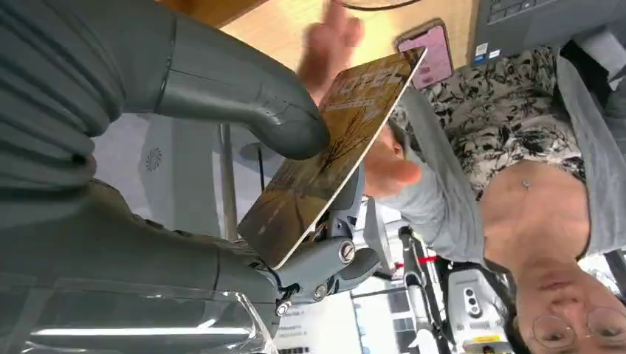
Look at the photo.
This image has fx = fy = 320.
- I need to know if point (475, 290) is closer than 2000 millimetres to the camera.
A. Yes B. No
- A. Yes
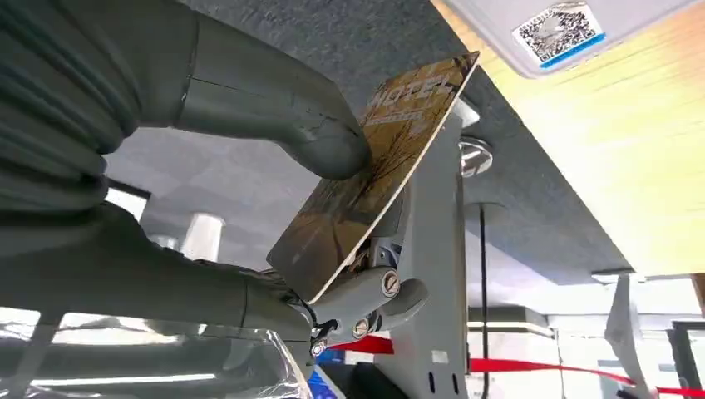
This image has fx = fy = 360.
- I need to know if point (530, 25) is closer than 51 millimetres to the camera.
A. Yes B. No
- B. No
